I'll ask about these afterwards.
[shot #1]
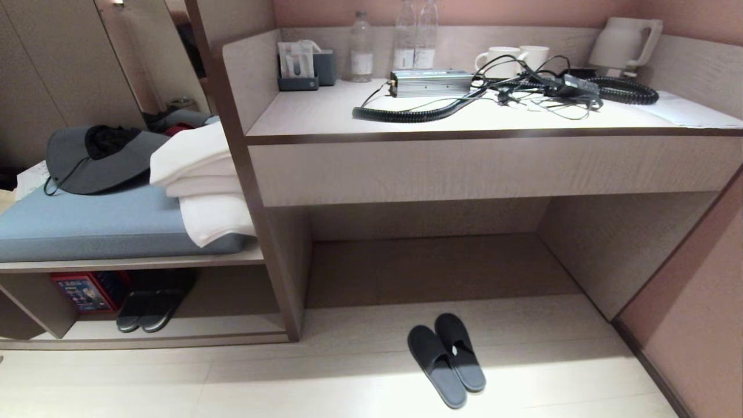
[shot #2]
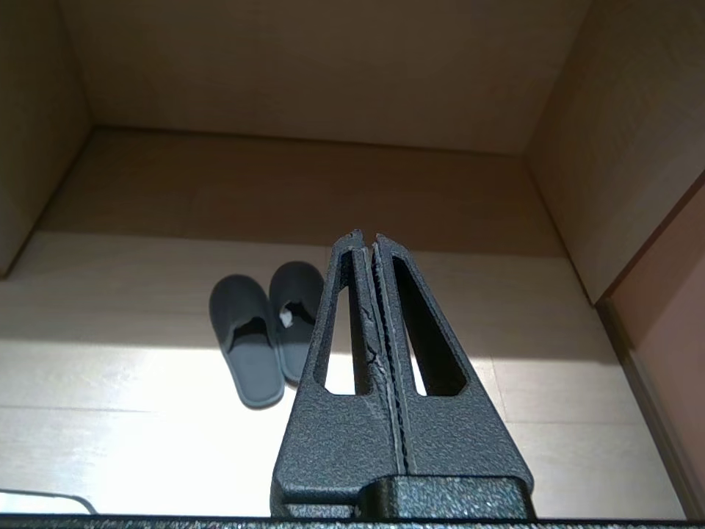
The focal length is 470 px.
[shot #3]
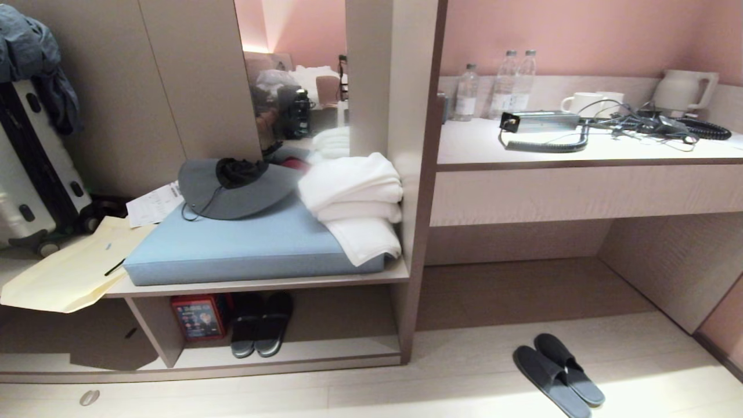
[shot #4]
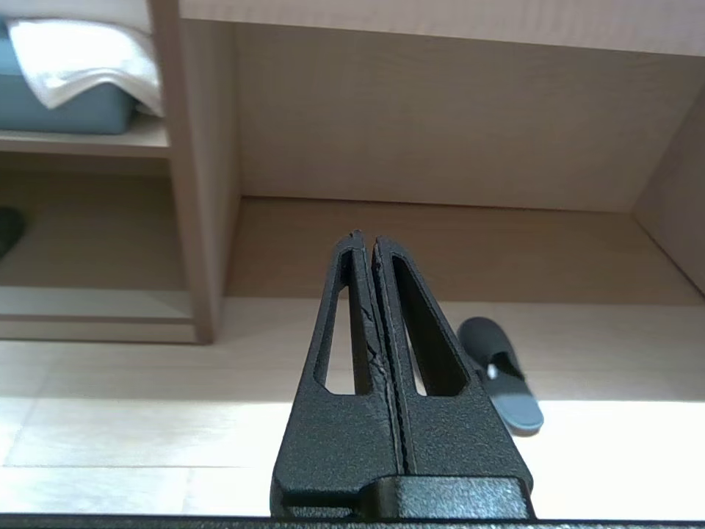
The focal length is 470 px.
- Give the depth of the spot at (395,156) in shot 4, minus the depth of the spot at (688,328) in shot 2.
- 502 mm
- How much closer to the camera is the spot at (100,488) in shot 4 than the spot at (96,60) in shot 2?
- 394 mm
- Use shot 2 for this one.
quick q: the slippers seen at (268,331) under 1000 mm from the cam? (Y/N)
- Y
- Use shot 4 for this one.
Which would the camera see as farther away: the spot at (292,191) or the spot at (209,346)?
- the spot at (292,191)
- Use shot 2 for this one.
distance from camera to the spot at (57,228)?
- 976 mm
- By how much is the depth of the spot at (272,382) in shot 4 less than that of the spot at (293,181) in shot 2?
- 276 mm
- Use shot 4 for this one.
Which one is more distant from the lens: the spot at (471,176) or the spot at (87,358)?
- the spot at (471,176)
